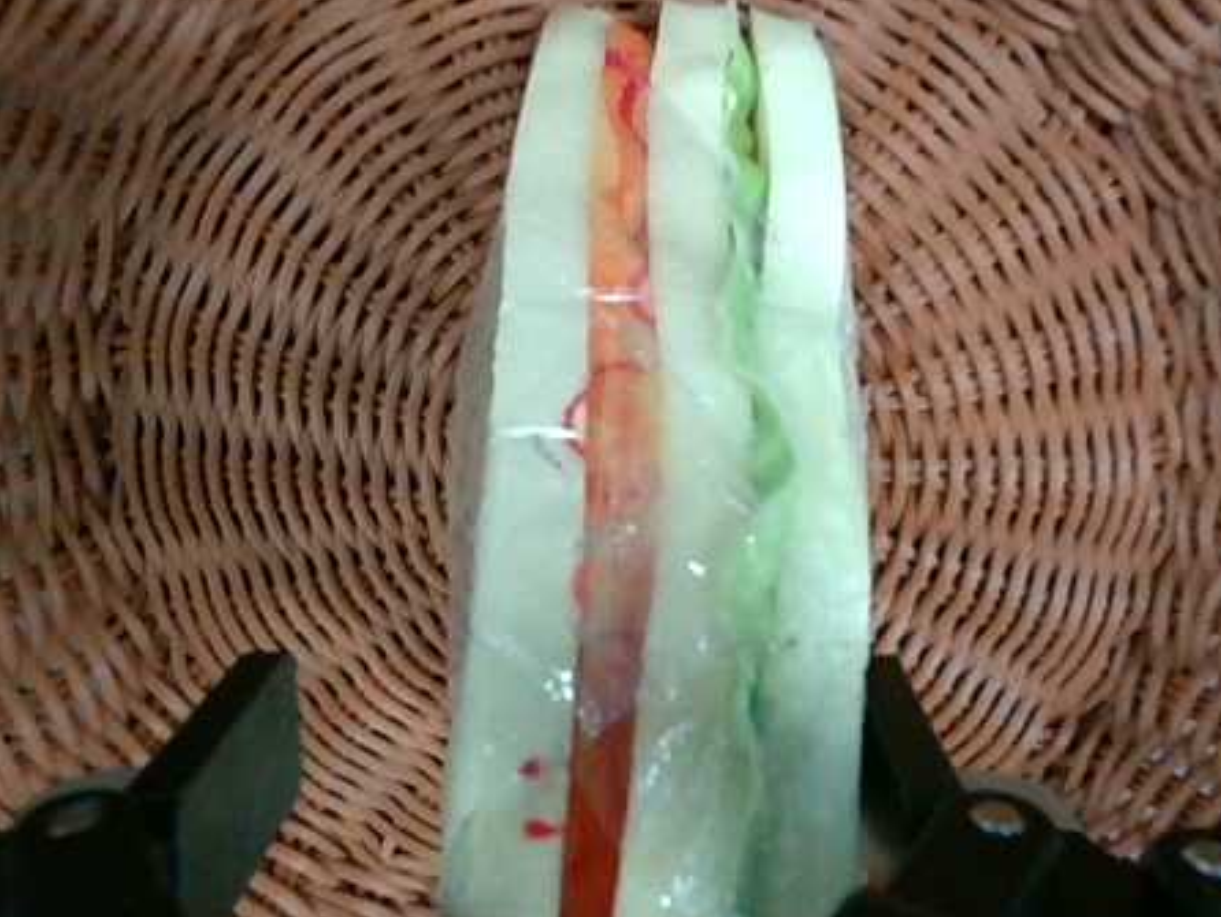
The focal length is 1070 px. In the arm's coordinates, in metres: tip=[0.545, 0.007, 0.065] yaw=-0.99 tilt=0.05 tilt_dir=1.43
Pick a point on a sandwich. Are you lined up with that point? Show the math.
Sandwich: at (663, 548)
Spot straight below the gripper: (577, 682)
Offset right in the picture ≈ 0.014 m
Offset up in the picture ≈ 0.031 m
Picture right, in the arm's axes = (cos(yaw), sin(yaw)) = (cos(-0.99), sin(-0.99)) = (0.549, -0.836)
Picture up, in the arm's axes = (-sin(yaw), cos(yaw)) = (0.836, 0.549)
Move = offset right × picture right + offset up × picture up = 0.014 × (0.549, -0.836) + 0.031 × (0.836, 0.549) = (0.034, 0.005) m
Goal = tip + move = (0.545, 0.007) + (0.034, 0.005) = (0.579, 0.012) m
Length of the move = √(0.034² + 0.005²) = 0.034 m
Lined up (within 0.02 m)? 0.034 ≥ 0.02, so no
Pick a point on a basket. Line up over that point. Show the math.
Basket: at (130, 357)
Spot straight below the gripper: (577, 682)
Offset right in the picture ≈ -0.094 m
Offset up in the picture ≈ 0.044 m
Picture right, in the arm's axes = (cos(yaw), sin(yaw)) = (cos(-0.99), sin(-0.99)) = (0.549, -0.836)
Picture up, in the arm's axes = (-sin(yaw), cos(yaw)) = (0.836, 0.549)
Move = offset right × picture right + offset up × picture up = -0.094 × (0.549, -0.836) + 0.044 × (0.836, 0.549) = (-0.015, 0.103) m
Goal = tip + move = (0.545, 0.007) + (-0.015, 0.103) = (0.530, 0.110) m
Length of the move = √((-0.015)² + 0.103²) = 0.104 m
Lined up to begin with (within 0.02 m)? 0.104 ≥ 0.02, so no
